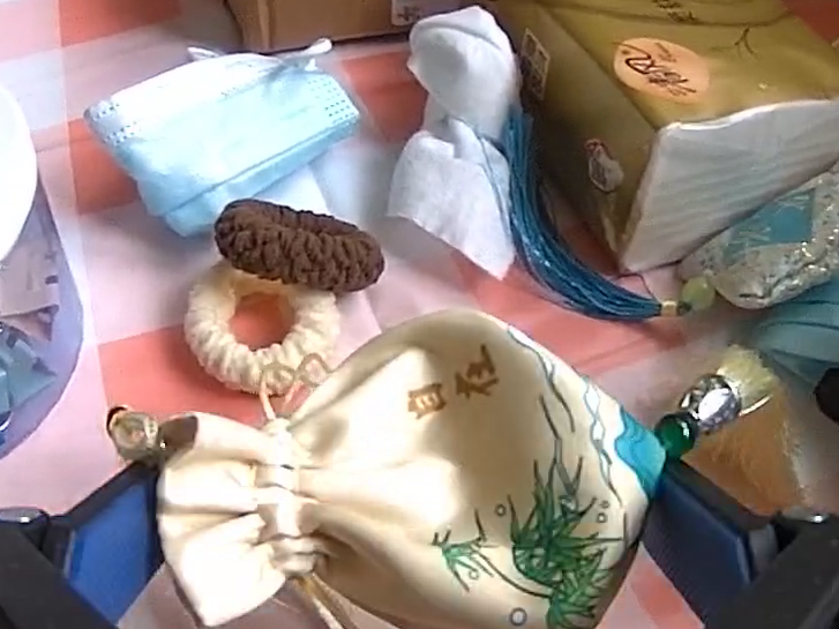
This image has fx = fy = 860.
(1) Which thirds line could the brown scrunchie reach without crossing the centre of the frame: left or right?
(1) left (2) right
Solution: (1)
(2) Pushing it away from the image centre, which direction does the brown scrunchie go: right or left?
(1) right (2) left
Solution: (2)
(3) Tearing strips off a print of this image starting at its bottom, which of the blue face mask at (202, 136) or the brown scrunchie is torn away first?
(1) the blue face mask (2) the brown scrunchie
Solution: (2)
